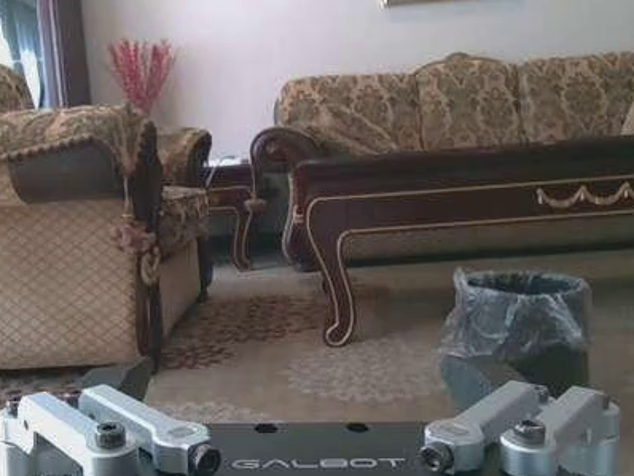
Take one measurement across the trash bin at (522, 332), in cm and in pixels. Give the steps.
Real size: about 23.2 cm
Edge pixels: (444, 329), (589, 335)
Size in pixels = sqrt((589 - 444)^2 + (335 - 329)^2) = 145 px
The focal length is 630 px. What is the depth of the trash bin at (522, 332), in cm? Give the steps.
Depth = focal length * real size / size in pixels = 630 * 23.2 / 145 = 100.8 cm
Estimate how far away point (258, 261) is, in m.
3.17
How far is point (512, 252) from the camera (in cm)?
275.7
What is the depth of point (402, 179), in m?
1.63
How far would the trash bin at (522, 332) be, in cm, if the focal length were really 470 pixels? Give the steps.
Depth = focal length * real size / size in pixels = 470 * 23.2 / 145 = 75.2 cm
